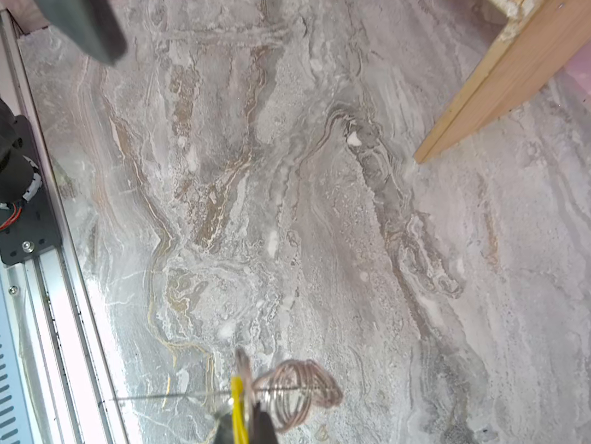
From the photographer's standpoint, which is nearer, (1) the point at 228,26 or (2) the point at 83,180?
(2) the point at 83,180

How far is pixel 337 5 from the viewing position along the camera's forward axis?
60.5cm

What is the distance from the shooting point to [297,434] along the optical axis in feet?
1.266

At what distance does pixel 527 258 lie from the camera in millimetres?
485

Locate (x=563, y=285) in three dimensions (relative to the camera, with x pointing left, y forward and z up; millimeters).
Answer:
(-305, 478, -69)

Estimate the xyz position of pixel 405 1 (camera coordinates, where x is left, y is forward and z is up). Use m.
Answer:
(-0.169, 0.621, 0.328)

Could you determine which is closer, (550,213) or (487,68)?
(487,68)

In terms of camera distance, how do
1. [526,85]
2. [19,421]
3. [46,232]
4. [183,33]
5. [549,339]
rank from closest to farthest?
[19,421] < [46,232] < [549,339] < [526,85] < [183,33]

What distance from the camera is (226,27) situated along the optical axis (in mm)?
570

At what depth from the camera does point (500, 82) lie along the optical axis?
0.415 meters

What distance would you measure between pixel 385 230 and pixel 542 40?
0.228 meters

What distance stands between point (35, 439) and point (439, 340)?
17.58 inches

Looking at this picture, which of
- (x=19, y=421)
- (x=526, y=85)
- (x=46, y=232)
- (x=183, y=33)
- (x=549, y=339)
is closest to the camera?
(x=19, y=421)

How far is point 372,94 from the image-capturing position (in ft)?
1.802

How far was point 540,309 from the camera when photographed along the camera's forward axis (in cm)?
46.4

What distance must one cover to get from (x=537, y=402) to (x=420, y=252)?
182 mm

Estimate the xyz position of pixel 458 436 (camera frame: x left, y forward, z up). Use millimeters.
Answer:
(-163, 406, -206)

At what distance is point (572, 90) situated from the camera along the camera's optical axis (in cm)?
58.5

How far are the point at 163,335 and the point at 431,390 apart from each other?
0.297 meters

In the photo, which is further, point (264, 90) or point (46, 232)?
point (264, 90)

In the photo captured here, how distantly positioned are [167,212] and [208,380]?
19.6 centimetres

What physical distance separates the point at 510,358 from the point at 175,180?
434mm

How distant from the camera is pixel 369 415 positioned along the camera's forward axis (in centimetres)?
40.1
